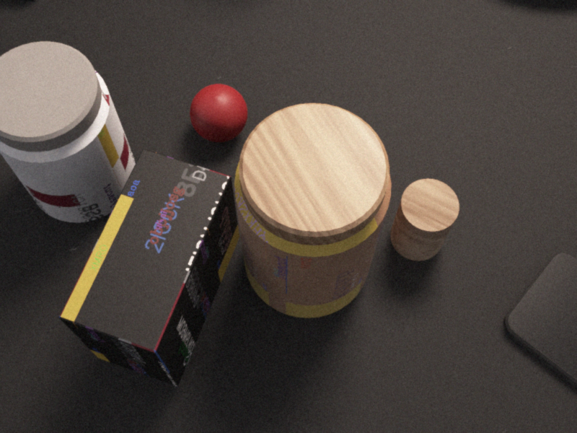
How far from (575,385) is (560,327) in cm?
3.6

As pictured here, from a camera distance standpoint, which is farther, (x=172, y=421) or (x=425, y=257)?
(x=425, y=257)

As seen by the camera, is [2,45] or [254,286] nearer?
[254,286]

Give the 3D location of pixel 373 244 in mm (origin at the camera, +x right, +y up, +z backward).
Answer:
(47, -15, -404)

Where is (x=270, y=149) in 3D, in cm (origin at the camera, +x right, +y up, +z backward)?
(-0.9, 3.4, -37.2)

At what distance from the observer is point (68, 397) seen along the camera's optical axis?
0.454m

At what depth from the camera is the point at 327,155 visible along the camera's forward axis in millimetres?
371

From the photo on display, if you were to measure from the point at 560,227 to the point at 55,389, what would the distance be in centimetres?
34.4

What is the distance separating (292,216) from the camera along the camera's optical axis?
0.357 m

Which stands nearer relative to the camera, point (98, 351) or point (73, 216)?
point (98, 351)

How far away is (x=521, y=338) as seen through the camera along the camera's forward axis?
0.463 m

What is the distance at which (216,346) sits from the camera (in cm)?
46.7

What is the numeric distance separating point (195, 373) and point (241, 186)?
0.151 m

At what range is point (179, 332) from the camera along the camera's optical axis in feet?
1.357

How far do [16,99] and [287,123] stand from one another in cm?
15.4

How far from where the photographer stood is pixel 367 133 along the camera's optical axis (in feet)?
1.235

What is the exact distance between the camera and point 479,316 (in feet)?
1.563
